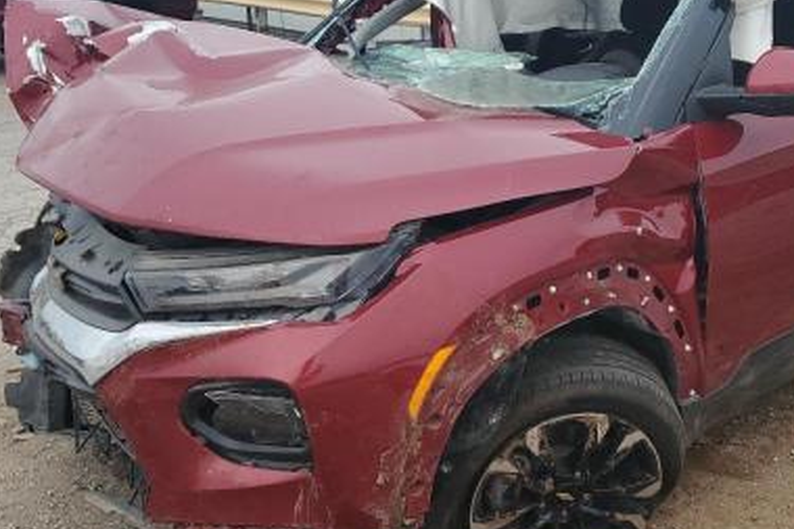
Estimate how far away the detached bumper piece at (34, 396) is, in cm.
260.0
